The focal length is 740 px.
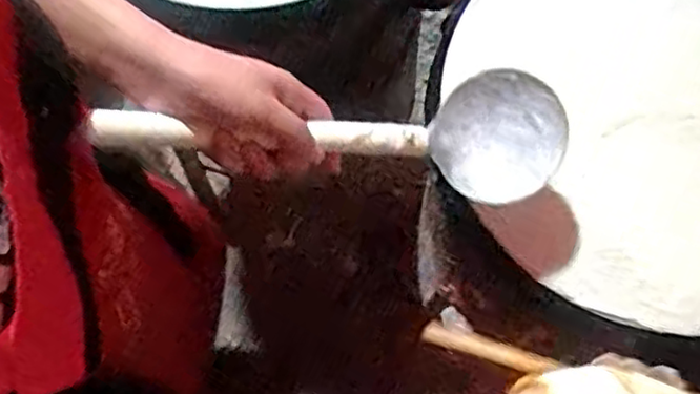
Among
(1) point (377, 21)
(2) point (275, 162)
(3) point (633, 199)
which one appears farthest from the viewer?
(1) point (377, 21)

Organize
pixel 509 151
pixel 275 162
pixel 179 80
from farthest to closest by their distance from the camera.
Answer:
pixel 509 151 → pixel 275 162 → pixel 179 80

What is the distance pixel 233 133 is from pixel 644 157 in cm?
35.1

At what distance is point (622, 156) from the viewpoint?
60.9cm

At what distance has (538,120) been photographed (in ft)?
1.75

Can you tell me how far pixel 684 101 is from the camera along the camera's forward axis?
2.043 feet

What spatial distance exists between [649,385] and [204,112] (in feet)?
1.18

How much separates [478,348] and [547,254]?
0.09m

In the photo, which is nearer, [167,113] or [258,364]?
[167,113]

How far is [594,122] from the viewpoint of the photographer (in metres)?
0.61

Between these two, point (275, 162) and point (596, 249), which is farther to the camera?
point (596, 249)

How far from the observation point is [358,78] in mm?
867

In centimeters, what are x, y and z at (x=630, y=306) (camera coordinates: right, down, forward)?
(22.0, 8.6, 57.8)

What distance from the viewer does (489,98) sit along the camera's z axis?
1.810ft

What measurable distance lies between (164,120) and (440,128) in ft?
0.70

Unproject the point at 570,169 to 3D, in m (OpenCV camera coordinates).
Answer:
(0.179, -0.022, 0.601)

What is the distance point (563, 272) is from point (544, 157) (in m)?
0.11

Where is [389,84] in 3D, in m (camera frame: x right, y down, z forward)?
(0.046, -0.131, 0.868)

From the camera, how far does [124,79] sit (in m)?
0.44

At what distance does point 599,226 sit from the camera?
59.6 cm

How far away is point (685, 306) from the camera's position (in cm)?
57.5

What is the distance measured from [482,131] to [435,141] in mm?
36
